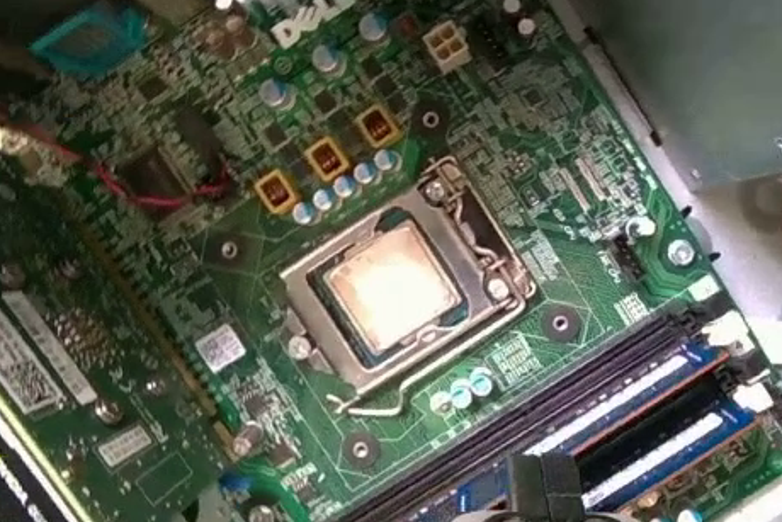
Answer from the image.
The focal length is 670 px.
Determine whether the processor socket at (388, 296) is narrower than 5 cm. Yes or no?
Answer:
No.
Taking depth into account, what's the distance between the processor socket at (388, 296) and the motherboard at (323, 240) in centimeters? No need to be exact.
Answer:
3 cm.
